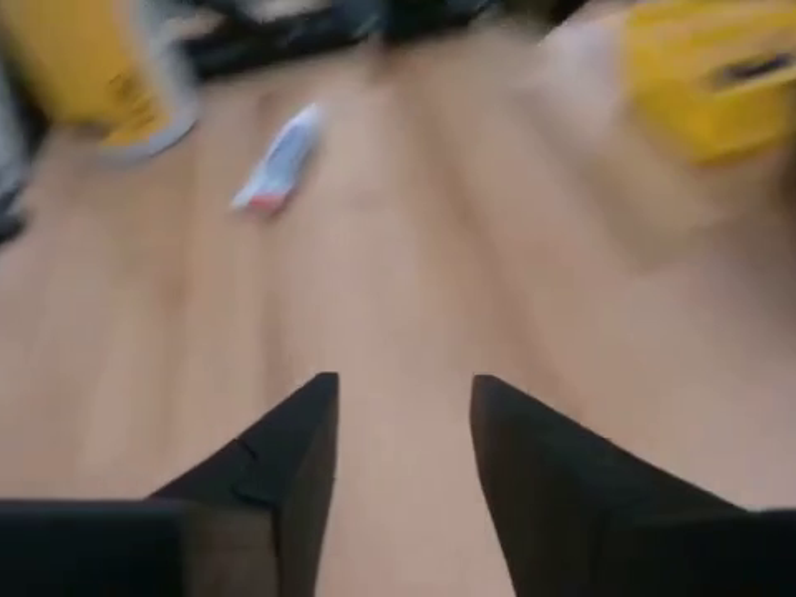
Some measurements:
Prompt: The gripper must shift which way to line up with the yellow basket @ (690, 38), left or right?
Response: Right, I think.

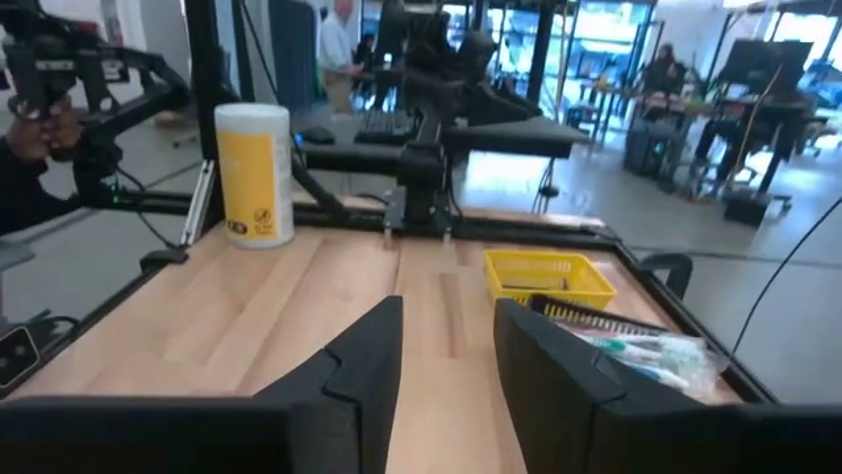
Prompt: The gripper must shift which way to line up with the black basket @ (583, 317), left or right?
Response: Right, I think.

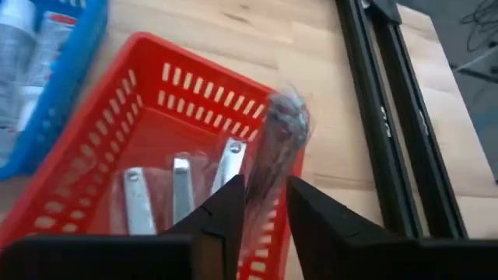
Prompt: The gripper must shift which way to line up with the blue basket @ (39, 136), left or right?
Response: Left, I think.

